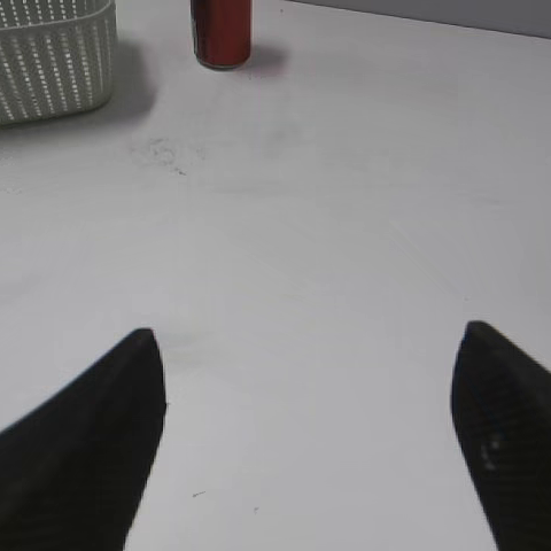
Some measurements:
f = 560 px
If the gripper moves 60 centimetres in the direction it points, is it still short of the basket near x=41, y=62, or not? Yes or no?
no

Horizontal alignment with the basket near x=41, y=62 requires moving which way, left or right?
Left.

